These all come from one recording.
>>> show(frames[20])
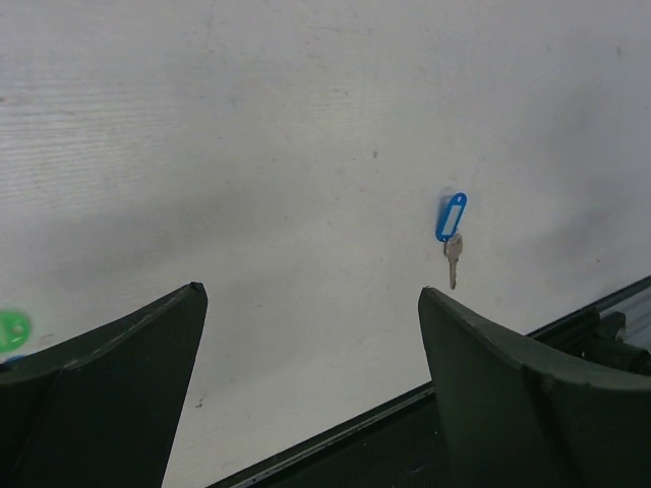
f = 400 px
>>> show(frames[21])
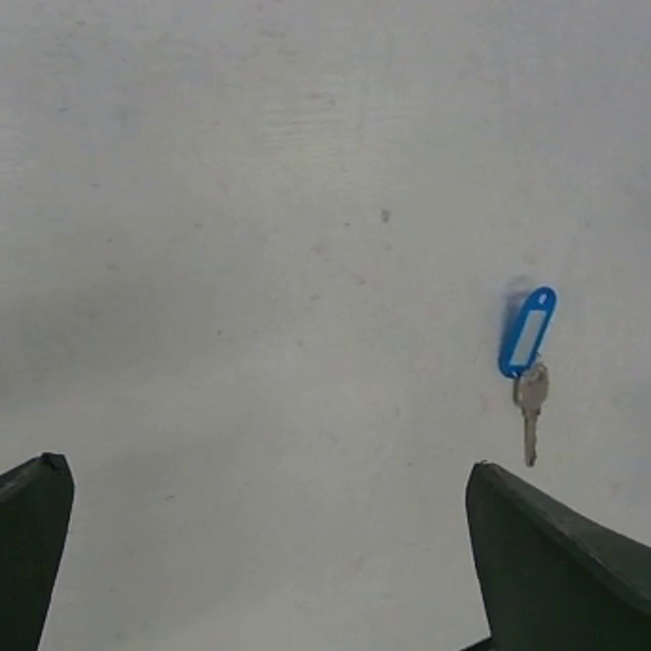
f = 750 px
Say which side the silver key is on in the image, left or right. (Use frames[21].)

right

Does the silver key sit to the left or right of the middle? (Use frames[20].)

right

